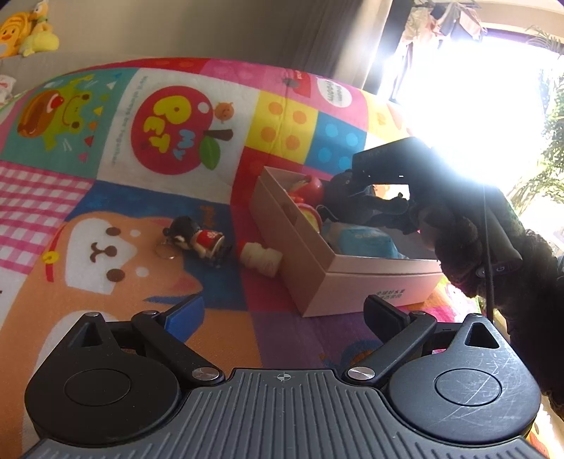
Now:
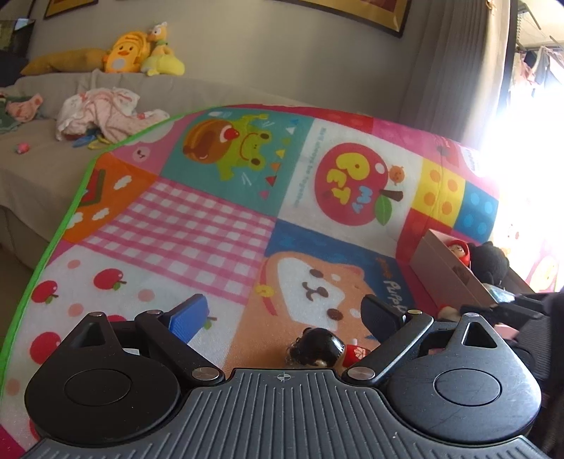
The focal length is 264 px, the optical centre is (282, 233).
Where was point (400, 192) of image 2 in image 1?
[229, 131]
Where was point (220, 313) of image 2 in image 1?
[5, 285]
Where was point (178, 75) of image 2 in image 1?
[53, 50]
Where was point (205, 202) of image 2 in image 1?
[32, 177]
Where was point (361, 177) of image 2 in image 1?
[181, 120]
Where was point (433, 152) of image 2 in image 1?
[276, 84]
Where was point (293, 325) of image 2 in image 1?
[65, 291]
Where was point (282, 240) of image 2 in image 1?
[92, 201]
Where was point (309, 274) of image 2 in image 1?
[104, 233]
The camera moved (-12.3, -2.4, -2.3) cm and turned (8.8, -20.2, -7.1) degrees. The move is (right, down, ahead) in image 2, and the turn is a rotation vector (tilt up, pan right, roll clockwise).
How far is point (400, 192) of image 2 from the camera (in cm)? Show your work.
Match in image 1: (229, 131)
Lens distortion: too large to triangulate
Depth by eye ~ 39.6 cm
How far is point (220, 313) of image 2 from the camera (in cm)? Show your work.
Match in image 1: (5, 285)
Lens distortion: too large to triangulate
Depth by eye ~ 20.5 cm
